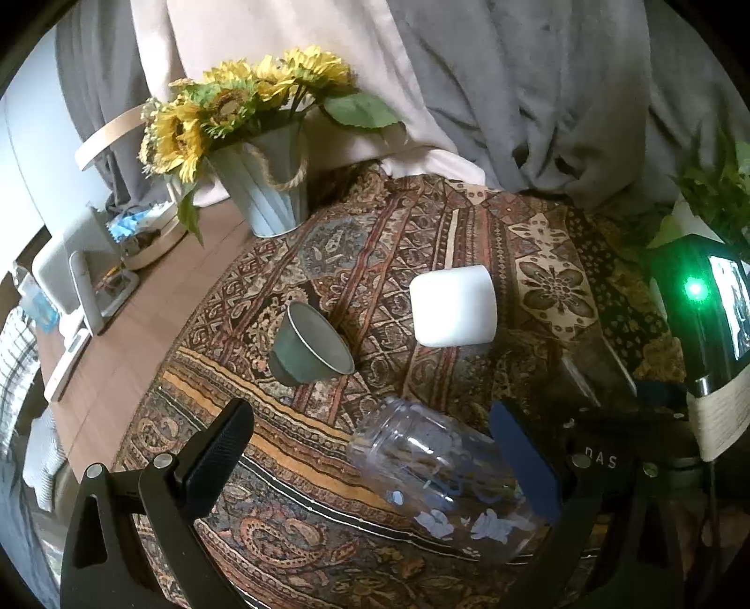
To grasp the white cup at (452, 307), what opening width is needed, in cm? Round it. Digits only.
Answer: 7
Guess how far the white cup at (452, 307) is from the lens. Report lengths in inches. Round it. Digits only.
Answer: 8
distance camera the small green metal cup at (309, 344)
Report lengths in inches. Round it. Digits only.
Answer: 8
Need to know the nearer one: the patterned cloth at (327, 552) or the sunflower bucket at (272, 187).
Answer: patterned cloth
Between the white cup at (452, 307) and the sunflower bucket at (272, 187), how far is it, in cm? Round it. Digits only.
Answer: 27
